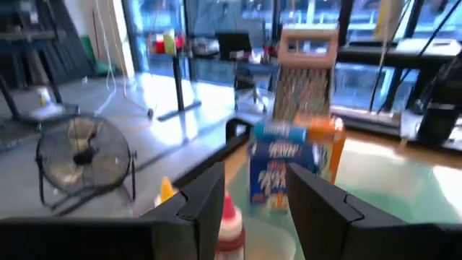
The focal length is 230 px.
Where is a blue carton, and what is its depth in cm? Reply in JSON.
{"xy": [275, 154], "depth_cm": 25.8}
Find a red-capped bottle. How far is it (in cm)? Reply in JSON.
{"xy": [232, 233], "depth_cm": 21.0}
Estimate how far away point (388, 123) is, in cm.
60.4
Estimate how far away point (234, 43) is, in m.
2.135
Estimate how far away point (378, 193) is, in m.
0.380
